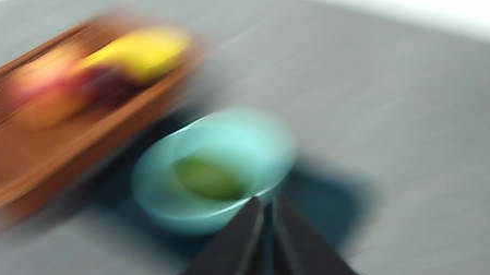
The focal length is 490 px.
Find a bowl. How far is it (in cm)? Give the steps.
Position in the image: (246, 141)
Opposite edges: (143, 209), (287, 132)
Size in pixels = √((287 − 143)² + (209 − 132)²) = 163 px
Actual size ≈ 18.1 cm
Depth = focal length × actual size / size in pixels = 490 × 18.1 / 163 = 54.4 cm
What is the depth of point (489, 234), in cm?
45.3
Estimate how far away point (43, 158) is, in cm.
53.8
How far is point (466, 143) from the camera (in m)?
0.547
